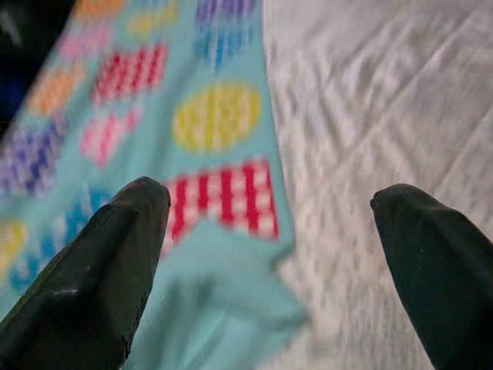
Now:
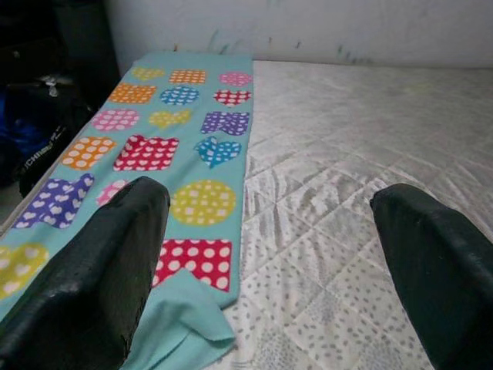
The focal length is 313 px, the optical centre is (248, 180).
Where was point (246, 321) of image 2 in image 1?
[315, 276]
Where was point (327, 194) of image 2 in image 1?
[396, 61]
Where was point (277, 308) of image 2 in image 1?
[361, 250]
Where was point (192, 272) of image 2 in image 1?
[218, 218]
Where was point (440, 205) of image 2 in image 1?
on the gripper
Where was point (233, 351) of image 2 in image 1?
[306, 328]
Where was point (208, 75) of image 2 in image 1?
out of view
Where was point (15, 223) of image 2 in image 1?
out of view
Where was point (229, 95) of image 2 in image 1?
out of view
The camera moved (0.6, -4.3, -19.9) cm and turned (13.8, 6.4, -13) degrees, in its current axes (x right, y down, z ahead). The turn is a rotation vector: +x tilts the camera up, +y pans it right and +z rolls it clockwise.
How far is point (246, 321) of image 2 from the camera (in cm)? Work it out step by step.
Match in image 1: (315, 276)
Lens distortion: small
With the camera's turn undone = (315, 276) rotated by (-13.8, -6.4, 13) degrees = (250, 375)
Shift in y = 375 − 321 = 54 px
Pixels from centre = 375 − 180 = 195 px
Depth = (focal length × move down − pixels from centre × move ahead) ÷ shift = (313 × (-4.3) − 195 × (-19.9)) ÷ 54 = (-1345.9 − (-3880.5)) ÷ 54 = 2534.6 ÷ 54 = 46.9 cm
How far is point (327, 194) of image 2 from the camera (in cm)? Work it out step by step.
Match in image 1: (396, 61)
Lens distortion: small
With the camera's turn undone = (396, 61) rotated by (-13.8, -6.4, 13) degrees = (362, 173)
Shift in x = 362 − 327 = 35 px
Pixels from centre = 362 − 248 = 114 px
Depth = (focal length × move right − pixels from centre × move ahead) ÷ shift = (313 × 0.6 − 114 × (-19.9)) ÷ 35 = (187.8 − (-2268.6)) ÷ 35 = 2456.4 ÷ 35 = 70.2 cm
